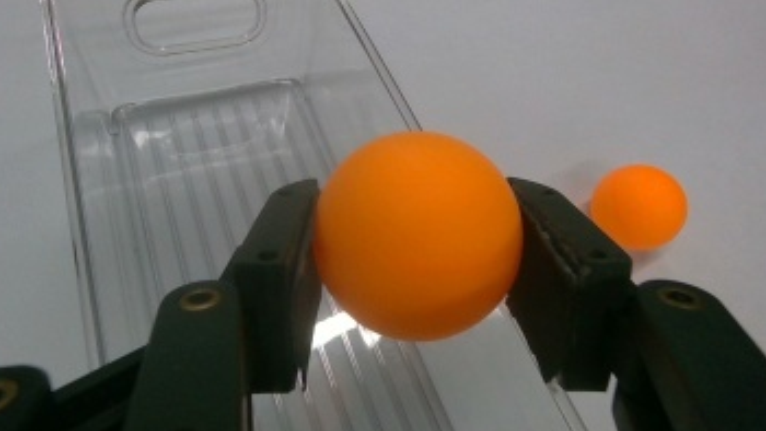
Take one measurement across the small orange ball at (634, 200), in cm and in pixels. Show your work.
Physical span ≈ 3.8 cm
Opposite edges: (608, 174), (672, 237)
Apparent span = sqrt((672 - 608)^2 + (237 - 174)^2) = 90 px
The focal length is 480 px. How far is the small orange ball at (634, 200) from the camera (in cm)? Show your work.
Depth = focal length * physical span / apparent span = 480 * 3.8 / 90 = 20.3 cm
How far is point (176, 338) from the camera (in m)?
0.060
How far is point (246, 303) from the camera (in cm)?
7.1
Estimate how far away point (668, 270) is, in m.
0.230
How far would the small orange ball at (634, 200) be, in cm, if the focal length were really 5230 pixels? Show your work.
Depth = focal length * physical span / apparent span = 5230 * 3.8 / 90 = 220.8 cm
